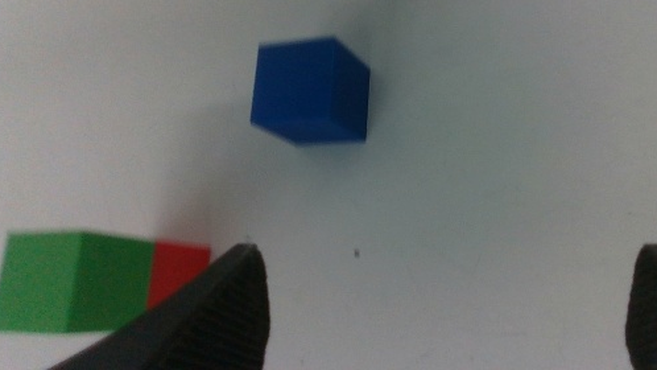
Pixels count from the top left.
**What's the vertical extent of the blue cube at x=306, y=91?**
5.2 centimeters

